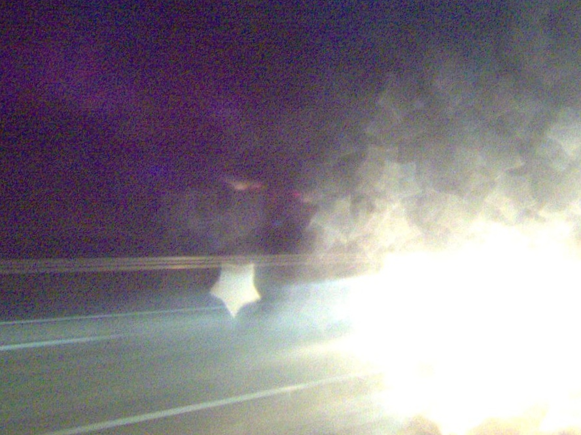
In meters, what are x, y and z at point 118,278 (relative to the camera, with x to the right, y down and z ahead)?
(-4.69, 1.62, 17.98)

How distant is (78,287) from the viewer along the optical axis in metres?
14.6

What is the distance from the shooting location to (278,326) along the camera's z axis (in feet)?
31.1

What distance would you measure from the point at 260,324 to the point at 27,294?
6.59m

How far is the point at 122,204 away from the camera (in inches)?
1563

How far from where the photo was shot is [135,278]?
18086 millimetres

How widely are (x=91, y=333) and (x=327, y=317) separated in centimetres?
363

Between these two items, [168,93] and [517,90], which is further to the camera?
[517,90]

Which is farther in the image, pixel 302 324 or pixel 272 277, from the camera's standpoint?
pixel 272 277

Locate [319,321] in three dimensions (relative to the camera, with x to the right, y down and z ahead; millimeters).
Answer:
(458, 1558, 10119)

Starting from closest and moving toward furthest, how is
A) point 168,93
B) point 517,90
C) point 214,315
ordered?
point 214,315 → point 168,93 → point 517,90

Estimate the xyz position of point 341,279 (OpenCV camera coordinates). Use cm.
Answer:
(142, 167, 1809)

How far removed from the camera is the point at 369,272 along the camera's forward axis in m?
19.0

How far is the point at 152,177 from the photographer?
39258mm

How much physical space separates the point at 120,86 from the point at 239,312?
3021 cm

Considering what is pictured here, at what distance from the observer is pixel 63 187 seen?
22.1m

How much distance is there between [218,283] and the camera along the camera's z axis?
16.2 m

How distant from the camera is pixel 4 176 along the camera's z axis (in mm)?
20913

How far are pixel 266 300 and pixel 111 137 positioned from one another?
92.2 feet

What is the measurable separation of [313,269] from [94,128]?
38335 millimetres

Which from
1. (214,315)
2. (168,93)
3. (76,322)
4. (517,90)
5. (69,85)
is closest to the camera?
(76,322)

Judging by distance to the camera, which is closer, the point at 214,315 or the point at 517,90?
the point at 214,315

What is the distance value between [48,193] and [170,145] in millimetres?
17754
